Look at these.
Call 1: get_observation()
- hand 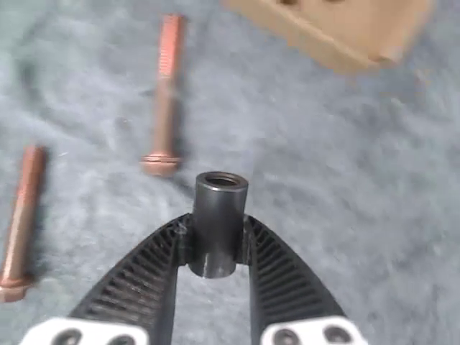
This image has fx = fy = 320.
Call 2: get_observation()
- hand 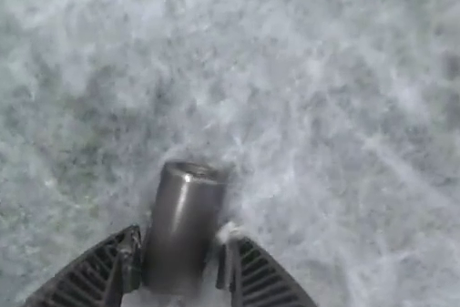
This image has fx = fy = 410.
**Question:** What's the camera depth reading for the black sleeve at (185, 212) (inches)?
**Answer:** 4.6 in

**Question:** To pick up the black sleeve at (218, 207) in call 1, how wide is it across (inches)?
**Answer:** 0.7 in

